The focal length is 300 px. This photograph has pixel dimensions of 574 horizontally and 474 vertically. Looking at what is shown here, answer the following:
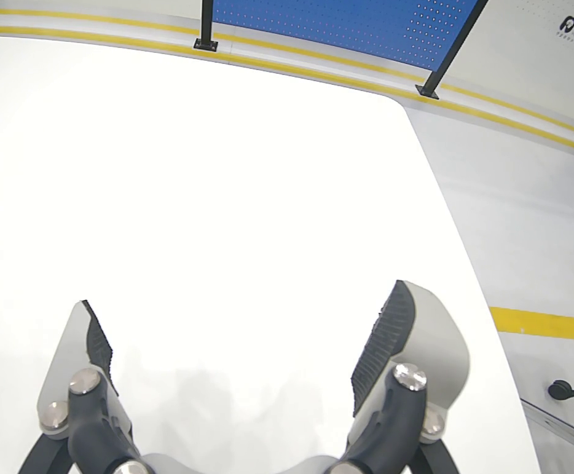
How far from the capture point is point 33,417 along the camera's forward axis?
13.8cm

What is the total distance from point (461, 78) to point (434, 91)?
1.749 ft

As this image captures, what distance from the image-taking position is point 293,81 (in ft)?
1.406

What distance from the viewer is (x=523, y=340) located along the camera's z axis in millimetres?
1010

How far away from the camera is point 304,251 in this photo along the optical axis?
0.251 m

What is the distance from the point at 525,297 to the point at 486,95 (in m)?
1.644

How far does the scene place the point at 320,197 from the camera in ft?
0.970

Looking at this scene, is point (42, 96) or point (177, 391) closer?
point (177, 391)

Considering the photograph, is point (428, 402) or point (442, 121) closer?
point (428, 402)

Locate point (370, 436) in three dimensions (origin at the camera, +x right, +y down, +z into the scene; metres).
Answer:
(0.019, 0.045, 0.066)

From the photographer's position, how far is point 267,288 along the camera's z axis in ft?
0.730

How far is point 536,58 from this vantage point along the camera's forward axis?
2010 millimetres

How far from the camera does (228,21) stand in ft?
4.504

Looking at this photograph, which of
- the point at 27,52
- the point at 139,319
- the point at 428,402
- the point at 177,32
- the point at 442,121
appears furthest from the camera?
the point at 442,121

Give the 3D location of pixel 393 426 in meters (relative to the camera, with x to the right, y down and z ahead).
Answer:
(0.024, 0.043, 0.066)

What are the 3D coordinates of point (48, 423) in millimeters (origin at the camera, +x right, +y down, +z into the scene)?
(-61, 47, 64)

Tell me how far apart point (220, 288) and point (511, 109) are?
261.0cm

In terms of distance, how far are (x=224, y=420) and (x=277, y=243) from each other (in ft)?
0.451

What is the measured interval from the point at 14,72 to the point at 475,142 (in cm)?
197.3

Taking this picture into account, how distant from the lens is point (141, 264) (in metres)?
0.211

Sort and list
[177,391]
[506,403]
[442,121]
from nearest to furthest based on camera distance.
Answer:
[177,391], [506,403], [442,121]

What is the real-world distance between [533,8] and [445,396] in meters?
2.612

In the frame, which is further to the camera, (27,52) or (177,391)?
(27,52)
